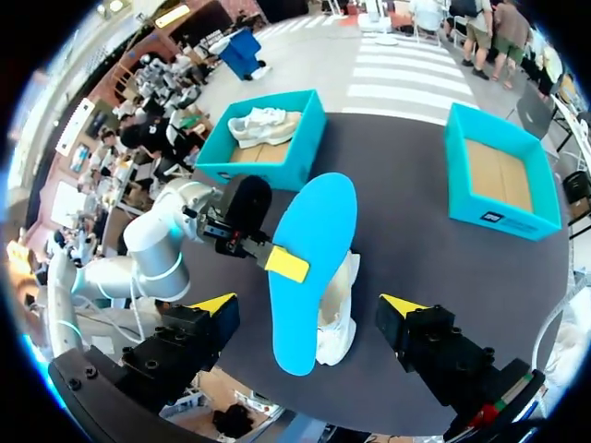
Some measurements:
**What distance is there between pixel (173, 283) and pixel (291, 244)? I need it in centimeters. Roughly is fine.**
About 27 cm.

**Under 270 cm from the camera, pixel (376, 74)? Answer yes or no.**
Yes.

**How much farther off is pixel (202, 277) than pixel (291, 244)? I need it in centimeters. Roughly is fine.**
About 39 cm.

